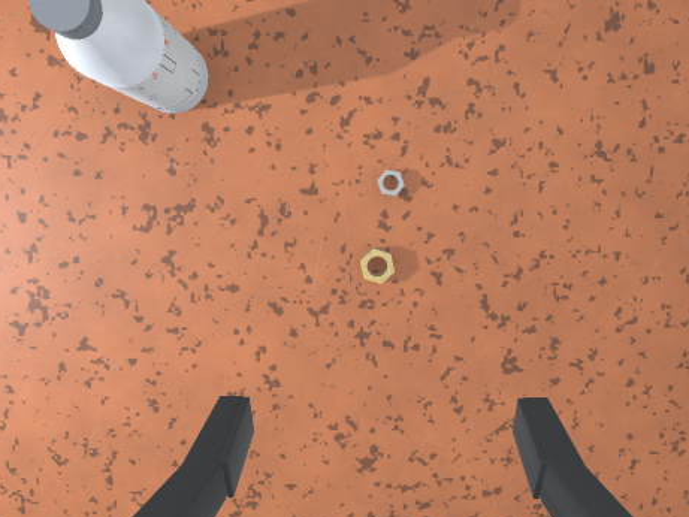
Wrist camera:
Question: In the tool frame, what is the left/right and up/down move toward the bottle? Tell me briefly.
Answer: 14.5 cm left and 7.9 cm up, then it's aligned.

Question: So is the nut @ (399,183) left of the fingers, or right of them? Answer in a sentence.
Answer: For the nut @ (399,183), it's right.

Question: Tell me the along-axis distance from the gripper's tips to the nut @ (399,183). Answer in a sentence.
Answer: That'd be 29.1 cm.

Question: How far forward of the tool tip is the nut @ (384,274), along the tool axis? Tell me briefly.
Answer: 26.3 cm forward.

Question: How far sideways must you move the gripper to be aligned with the nut @ (384,274)? Tell me briefly.
Answer: Roughly 0.1 cm right.

